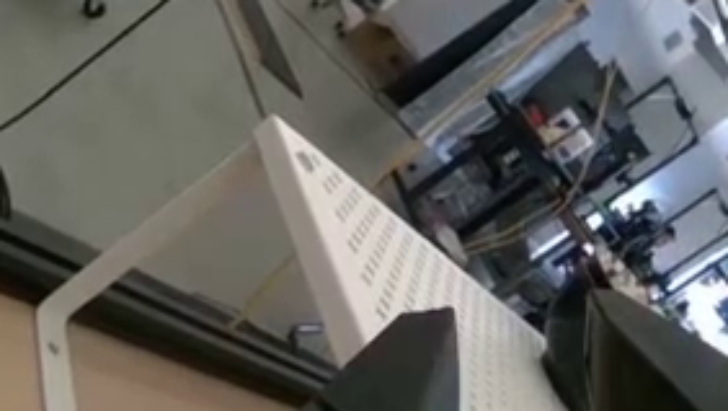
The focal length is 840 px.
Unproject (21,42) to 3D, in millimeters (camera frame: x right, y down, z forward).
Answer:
(-894, -431, 2264)

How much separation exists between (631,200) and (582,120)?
62.7 centimetres

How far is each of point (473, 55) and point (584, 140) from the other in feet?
2.020

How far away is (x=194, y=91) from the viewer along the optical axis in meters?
3.082

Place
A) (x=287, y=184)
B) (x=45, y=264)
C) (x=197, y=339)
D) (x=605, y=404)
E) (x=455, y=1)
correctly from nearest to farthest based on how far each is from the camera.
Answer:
1. (x=605, y=404)
2. (x=287, y=184)
3. (x=45, y=264)
4. (x=197, y=339)
5. (x=455, y=1)

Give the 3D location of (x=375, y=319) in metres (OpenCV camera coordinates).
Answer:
(0.005, 0.039, 0.289)

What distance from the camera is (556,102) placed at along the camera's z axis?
3426mm

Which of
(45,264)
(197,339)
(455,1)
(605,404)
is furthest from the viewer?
(455,1)

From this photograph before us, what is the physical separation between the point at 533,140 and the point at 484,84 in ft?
1.003

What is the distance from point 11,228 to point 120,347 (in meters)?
0.078

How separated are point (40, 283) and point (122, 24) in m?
2.708

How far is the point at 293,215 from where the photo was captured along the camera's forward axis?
31.0 cm

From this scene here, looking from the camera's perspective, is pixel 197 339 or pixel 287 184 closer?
pixel 287 184

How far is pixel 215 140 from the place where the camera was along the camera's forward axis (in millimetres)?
2975

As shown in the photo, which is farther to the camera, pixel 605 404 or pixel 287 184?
pixel 287 184

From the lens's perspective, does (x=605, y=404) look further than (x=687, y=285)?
No

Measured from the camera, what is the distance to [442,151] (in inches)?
137.11

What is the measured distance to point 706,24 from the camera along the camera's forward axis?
12.475 feet

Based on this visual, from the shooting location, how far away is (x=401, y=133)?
356.6cm

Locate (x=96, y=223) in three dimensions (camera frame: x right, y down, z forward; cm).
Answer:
(-61.8, 4.0, 201.3)

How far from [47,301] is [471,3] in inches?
138.26

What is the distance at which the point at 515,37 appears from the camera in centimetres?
358.6

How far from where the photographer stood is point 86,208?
2.021 m
